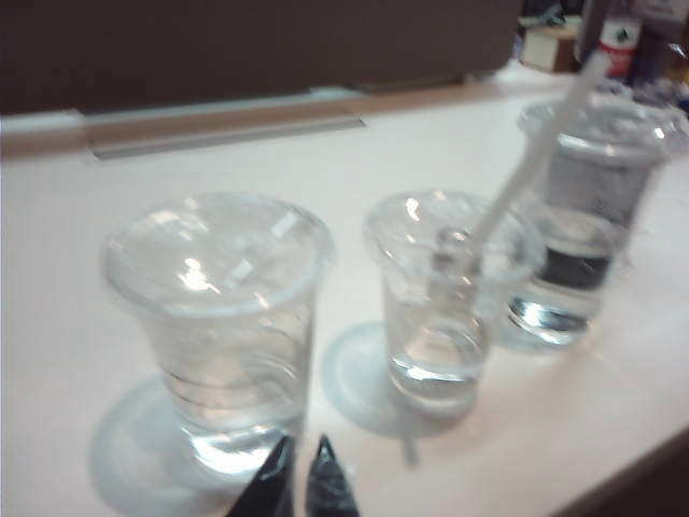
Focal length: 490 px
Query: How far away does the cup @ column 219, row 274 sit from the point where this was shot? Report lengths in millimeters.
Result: roughly 201 mm
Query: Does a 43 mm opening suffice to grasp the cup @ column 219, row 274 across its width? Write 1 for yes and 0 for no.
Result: 0
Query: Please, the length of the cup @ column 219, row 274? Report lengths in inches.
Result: roughly 5 in
